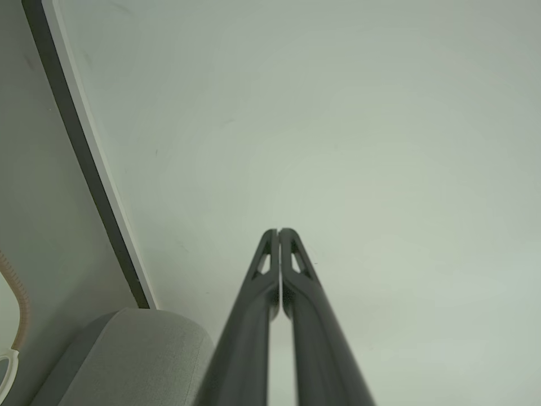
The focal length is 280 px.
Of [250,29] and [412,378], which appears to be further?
[412,378]

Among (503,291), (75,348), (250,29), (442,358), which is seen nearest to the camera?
(250,29)

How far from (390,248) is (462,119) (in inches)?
14.22

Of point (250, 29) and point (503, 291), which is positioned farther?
point (503, 291)

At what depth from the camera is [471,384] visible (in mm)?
1077

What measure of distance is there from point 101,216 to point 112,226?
0.041 metres

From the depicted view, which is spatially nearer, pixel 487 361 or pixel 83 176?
pixel 83 176

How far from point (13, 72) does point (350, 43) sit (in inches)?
24.76

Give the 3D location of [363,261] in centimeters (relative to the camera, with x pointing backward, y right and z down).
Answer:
(-78.5, 26.7, 17.0)

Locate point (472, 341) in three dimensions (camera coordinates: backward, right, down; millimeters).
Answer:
(-939, 729, 499)

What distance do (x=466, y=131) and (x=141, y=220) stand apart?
0.821 meters

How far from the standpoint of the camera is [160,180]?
686mm

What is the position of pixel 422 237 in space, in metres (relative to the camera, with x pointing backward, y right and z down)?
(-0.731, 0.411, 0.094)

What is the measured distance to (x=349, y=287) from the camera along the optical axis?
83.5 centimetres

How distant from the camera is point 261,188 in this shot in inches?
26.89

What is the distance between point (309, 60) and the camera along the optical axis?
0.541 meters

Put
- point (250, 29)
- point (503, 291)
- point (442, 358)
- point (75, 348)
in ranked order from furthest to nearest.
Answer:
point (442, 358) → point (503, 291) → point (75, 348) → point (250, 29)

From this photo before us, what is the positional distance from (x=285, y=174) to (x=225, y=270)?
0.362 metres

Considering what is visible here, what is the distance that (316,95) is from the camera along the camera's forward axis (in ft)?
1.874

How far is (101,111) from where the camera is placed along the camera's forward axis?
60.8cm

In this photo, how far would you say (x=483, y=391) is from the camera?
1097 mm

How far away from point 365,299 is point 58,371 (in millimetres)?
817

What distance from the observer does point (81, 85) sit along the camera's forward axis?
580mm
